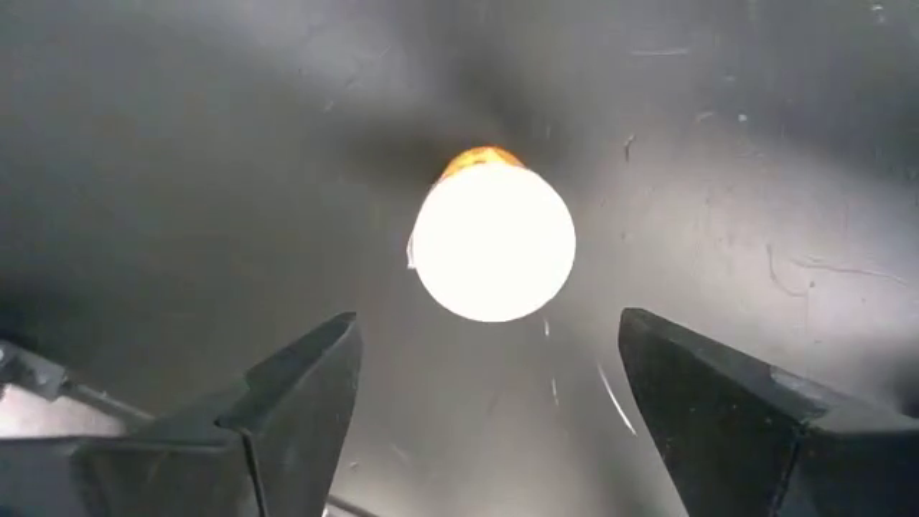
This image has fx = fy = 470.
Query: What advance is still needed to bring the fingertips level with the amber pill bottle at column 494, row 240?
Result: approx. 0.023 m
